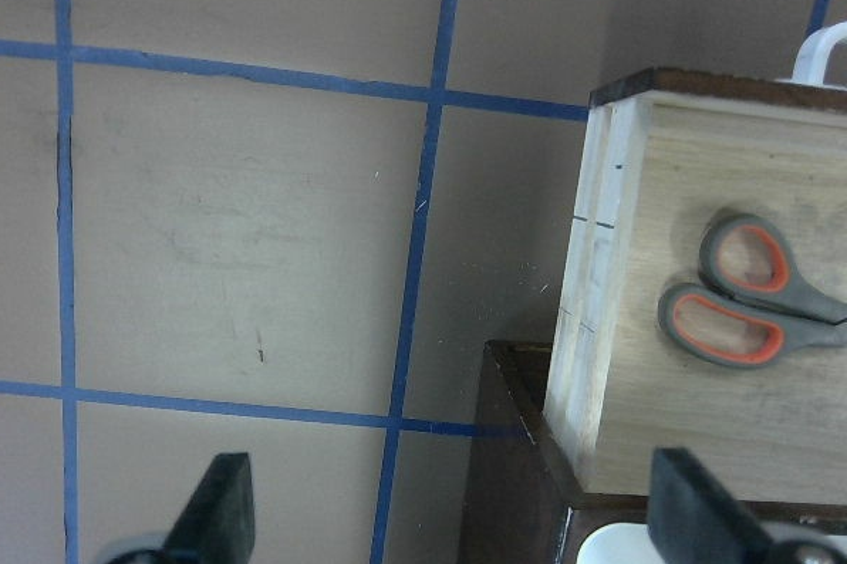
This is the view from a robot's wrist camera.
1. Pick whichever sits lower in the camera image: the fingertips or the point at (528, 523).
The point at (528, 523).
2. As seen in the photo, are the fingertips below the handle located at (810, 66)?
Yes.
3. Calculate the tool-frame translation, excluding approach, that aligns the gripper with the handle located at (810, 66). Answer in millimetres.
166 mm right / 110 mm up.
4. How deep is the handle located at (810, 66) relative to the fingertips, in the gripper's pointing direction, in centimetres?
16.6 cm.
